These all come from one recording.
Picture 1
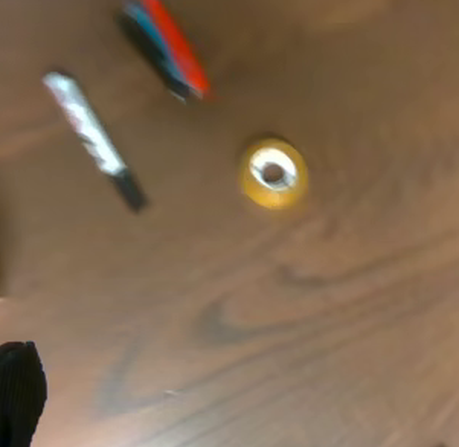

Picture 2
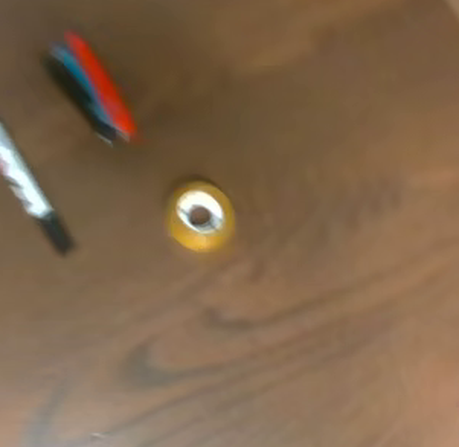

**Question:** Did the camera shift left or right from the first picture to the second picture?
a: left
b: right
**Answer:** b

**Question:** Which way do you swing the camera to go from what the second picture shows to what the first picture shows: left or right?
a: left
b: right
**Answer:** a

